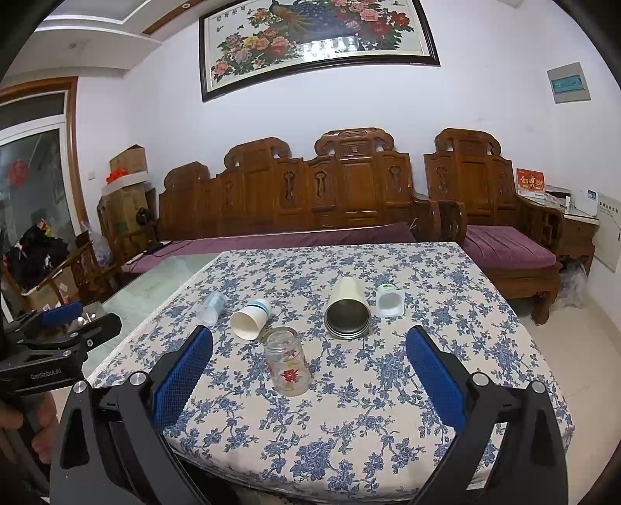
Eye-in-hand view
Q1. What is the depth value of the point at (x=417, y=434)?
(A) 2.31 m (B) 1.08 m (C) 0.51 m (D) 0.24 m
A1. D

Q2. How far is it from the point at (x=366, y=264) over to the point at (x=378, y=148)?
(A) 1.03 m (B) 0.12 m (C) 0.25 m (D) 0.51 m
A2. A

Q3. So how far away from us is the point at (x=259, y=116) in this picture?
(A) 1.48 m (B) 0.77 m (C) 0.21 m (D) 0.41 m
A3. A

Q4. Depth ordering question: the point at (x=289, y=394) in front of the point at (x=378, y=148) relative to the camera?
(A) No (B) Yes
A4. B

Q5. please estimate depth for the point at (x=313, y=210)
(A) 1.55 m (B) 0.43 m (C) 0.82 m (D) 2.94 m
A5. A

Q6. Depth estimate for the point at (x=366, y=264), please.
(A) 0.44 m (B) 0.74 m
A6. B

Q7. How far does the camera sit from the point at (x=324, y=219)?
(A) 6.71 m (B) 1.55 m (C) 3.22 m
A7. B

